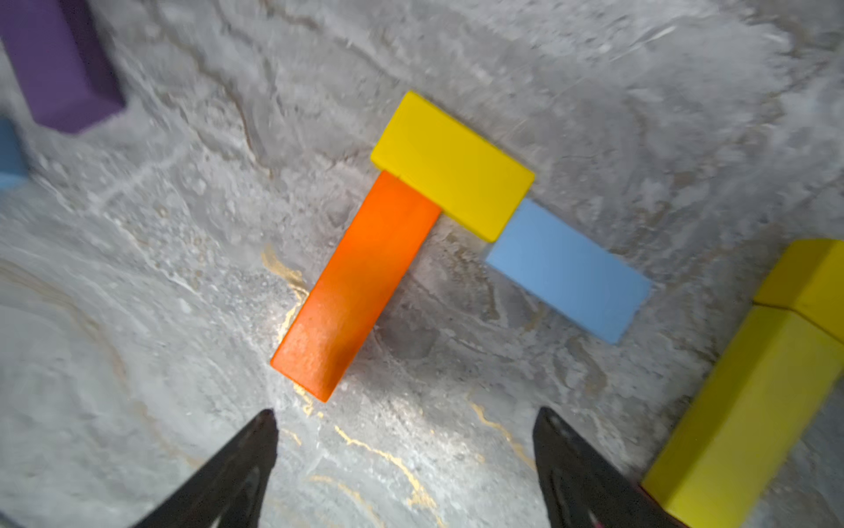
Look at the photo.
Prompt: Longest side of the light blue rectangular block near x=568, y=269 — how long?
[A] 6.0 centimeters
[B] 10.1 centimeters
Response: [A]

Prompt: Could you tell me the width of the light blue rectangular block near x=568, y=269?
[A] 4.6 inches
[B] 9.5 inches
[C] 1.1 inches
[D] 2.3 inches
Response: [C]

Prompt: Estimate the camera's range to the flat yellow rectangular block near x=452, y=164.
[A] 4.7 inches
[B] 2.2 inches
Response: [A]

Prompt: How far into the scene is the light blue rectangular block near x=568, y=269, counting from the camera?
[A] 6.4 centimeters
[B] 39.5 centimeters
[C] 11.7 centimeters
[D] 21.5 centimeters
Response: [C]

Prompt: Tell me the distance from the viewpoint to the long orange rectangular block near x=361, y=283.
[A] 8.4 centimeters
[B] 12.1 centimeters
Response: [B]

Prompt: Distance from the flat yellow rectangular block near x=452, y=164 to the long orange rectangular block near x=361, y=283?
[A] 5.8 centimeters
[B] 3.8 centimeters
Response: [A]

